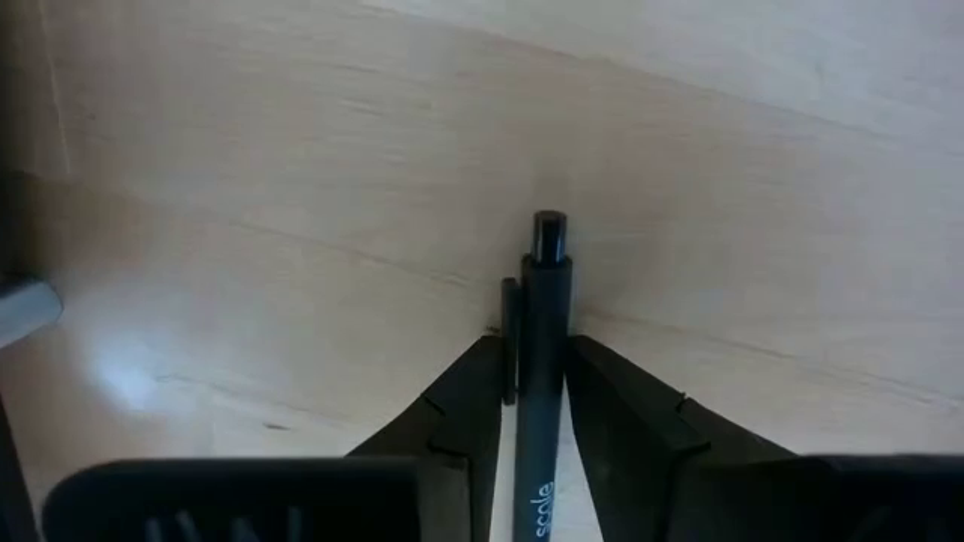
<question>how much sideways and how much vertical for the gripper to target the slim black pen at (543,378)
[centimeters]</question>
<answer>right by 0.2, then down by 0.0</answer>
